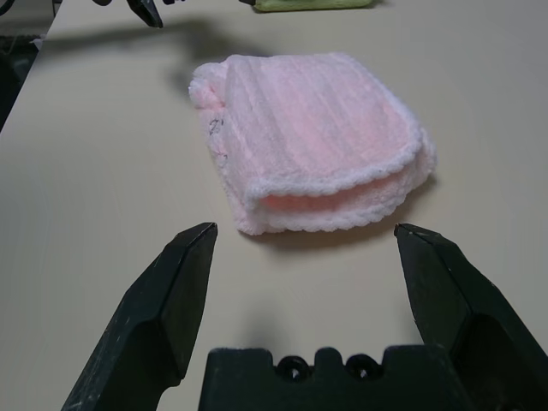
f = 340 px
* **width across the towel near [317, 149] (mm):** 143
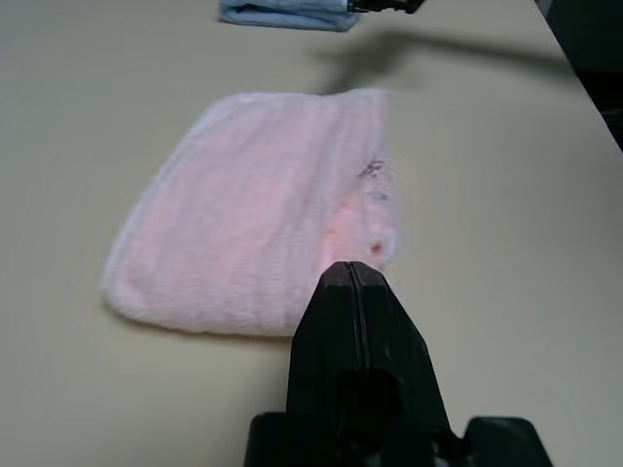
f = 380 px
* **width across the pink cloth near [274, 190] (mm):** 143
